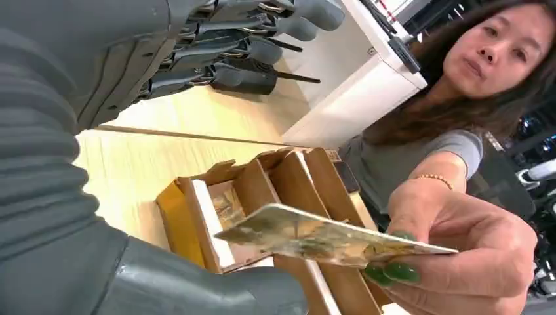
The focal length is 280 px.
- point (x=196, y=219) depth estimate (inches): 11.2
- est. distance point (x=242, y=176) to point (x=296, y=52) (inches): 17.8
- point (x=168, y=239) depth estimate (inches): 12.4
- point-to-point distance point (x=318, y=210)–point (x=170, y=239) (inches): 6.8
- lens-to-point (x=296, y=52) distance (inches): 27.2
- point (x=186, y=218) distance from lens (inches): 11.6
